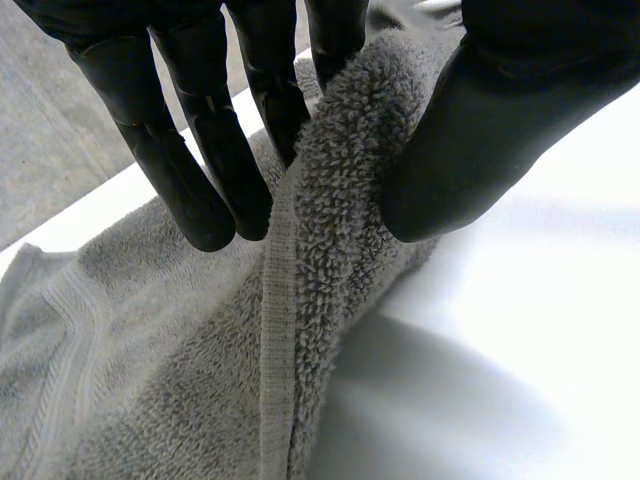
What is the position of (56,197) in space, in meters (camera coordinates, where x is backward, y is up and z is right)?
(-0.621, 0.073, -0.422)

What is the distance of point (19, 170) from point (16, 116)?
0.078 meters

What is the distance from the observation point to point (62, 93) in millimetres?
607

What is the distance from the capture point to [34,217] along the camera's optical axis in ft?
1.983

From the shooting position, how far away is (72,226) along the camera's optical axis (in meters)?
0.561

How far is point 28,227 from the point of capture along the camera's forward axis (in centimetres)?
60.1

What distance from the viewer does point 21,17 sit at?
562 mm

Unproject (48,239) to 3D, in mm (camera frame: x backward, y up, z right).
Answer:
(-557, 5, -390)

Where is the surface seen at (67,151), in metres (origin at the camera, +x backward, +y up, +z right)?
(-0.622, 0.147, -0.405)

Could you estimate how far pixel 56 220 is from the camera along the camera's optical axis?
60.1cm

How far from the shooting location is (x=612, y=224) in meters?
0.296

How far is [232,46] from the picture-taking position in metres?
0.783

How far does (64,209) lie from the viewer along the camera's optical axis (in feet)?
2.058
